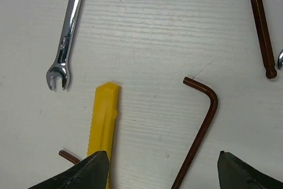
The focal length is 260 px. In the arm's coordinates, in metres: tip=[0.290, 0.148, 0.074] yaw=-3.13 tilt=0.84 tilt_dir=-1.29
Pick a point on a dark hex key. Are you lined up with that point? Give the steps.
Dark hex key: pixel (190, 155)
Where the gripper would land if lowered vertically: (187, 141)
Error right in the image ~ 0.003 m
Error up in the image ~ -0.011 m
Image right, in the arm's axes = (cos(yaw), sin(yaw)) = (cos(-3.13), sin(-3.13)) = (-1.000, -0.012)
Image up, in the arm's axes = (-sin(yaw), cos(yaw)) = (0.012, -1.000)
Move = error right * image right + error up * image up = 0.003 * (-1.000, -0.012) + (-0.011) * (0.012, -1.000) = (-0.003, 0.011) m
Goal = tip + move = (0.290, 0.148) + (-0.003, 0.011) = (0.287, 0.159) m
Length of the move = sqrt((-0.003)**2 + 0.011**2) = 0.011 m
Lined up (within 0.02 m)? 0.011 < 0.02, so yes
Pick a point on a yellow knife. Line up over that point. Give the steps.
Yellow knife: pixel (101, 142)
Where the gripper would land if lowered vertically: (187, 141)
Error right in the image ~ -0.075 m
Error up in the image ~ -0.003 m
Image right, in the arm's axes = (cos(yaw), sin(yaw)) = (cos(-3.13), sin(-3.13)) = (-1.000, -0.012)
Image up, in the arm's axes = (-sin(yaw), cos(yaw)) = (0.012, -1.000)
Move = error right * image right + error up * image up = -0.075 * (-1.000, -0.012) + (-0.003) * (0.012, -1.000) = (0.075, 0.004) m
Goal = tip + move = (0.290, 0.148) + (0.075, 0.004) = (0.365, 0.152) m
Length of the move = sqrt(0.075**2 + 0.004**2) = 0.075 m
Lined up before the move (within 0.02 m)? 0.075 >= 0.02, so no
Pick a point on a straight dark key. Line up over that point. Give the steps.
Straight dark key: pixel (258, 15)
Where the gripper would land if lowered vertically: (187, 141)
Error right in the image ~ 0.054 m
Error up in the image ~ 0.093 m
Image right, in the arm's axes = (cos(yaw), sin(yaw)) = (cos(-3.13), sin(-3.13)) = (-1.000, -0.012)
Image up, in the arm's axes = (-sin(yaw), cos(yaw)) = (0.012, -1.000)
Move = error right * image right + error up * image up = 0.054 * (-1.000, -0.012) + 0.093 * (0.012, -1.000) = (-0.053, -0.094) m
Goal = tip + move = (0.290, 0.148) + (-0.053, -0.094) = (0.237, 0.054) m
Length of the move = sqrt((-0.053)**2 + (-0.094)**2) = 0.108 m
Lined up before the move (within 0.02 m)? 0.108 >= 0.02, so no
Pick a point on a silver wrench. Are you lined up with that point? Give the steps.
Silver wrench: pixel (69, 21)
Where the gripper would land if lowered vertically: (187, 141)
Error right in the image ~ -0.109 m
Error up in the image ~ 0.106 m
Image right, in the arm's axes = (cos(yaw), sin(yaw)) = (cos(-3.13), sin(-3.13)) = (-1.000, -0.012)
Image up, in the arm's axes = (-sin(yaw), cos(yaw)) = (0.012, -1.000)
Move = error right * image right + error up * image up = -0.109 * (-1.000, -0.012) + 0.106 * (0.012, -1.000) = (0.110, -0.105) m
Goal = tip + move = (0.290, 0.148) + (0.110, -0.105) = (0.400, 0.043) m
Length of the move = sqrt(0.110**2 + (-0.105)**2) = 0.152 m
Lined up (within 0.02 m)? 0.152 >= 0.02, so no
